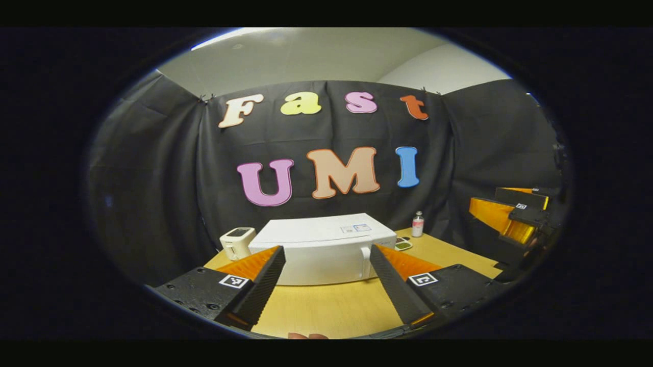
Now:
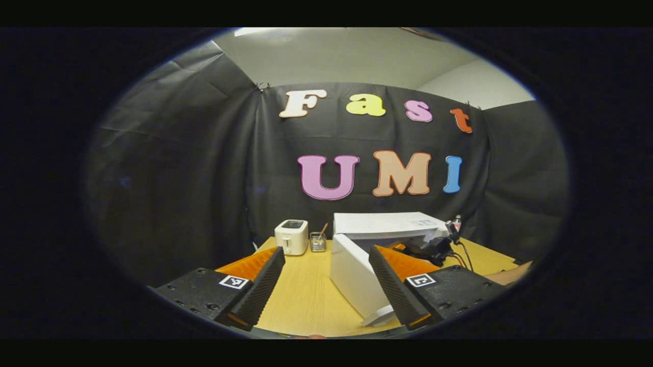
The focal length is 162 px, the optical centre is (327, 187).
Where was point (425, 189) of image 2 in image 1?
[374, 186]
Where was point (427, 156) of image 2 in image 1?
[372, 150]
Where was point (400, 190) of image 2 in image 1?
[343, 190]
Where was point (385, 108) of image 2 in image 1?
[322, 104]
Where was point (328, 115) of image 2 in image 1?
[262, 120]
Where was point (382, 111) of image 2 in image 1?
[318, 108]
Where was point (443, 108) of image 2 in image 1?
[392, 97]
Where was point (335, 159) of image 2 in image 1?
[270, 164]
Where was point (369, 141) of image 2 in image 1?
[305, 142]
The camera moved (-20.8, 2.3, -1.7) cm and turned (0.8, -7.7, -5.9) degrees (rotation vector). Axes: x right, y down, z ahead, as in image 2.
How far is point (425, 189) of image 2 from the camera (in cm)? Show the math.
Same point in image 1: (374, 186)
Lens distortion: too large to triangulate
Estimated depth ≈ 83.2 cm
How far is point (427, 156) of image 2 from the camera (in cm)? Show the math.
Same point in image 1: (372, 150)
Lens distortion: too large to triangulate
Estimated depth ≈ 81.6 cm
